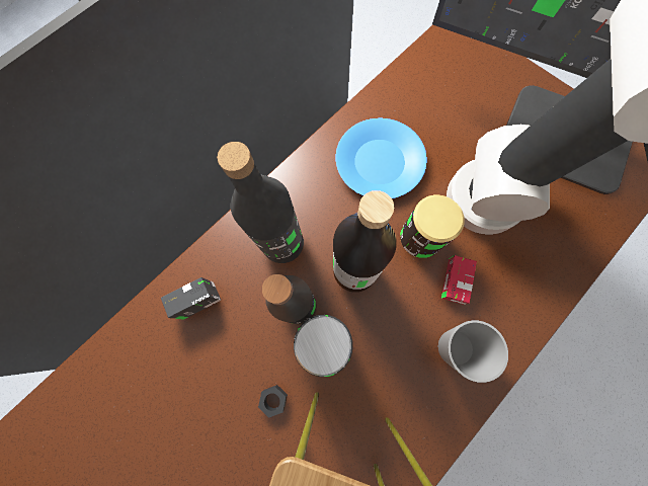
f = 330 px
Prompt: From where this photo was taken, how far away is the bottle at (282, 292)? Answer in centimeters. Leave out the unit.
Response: 33.8

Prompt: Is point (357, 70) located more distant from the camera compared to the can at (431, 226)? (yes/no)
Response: Yes.

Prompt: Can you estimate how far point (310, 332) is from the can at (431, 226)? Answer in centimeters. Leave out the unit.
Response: 23.1

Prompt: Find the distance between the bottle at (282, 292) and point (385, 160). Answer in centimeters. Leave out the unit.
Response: 38.8

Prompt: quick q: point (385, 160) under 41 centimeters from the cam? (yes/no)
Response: No.

